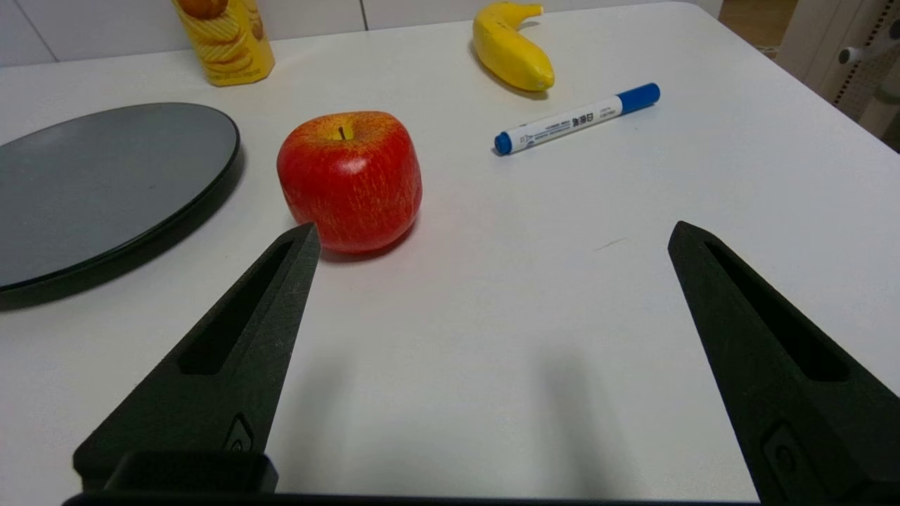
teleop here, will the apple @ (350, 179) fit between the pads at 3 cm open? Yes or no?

No.

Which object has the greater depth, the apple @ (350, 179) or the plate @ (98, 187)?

plate

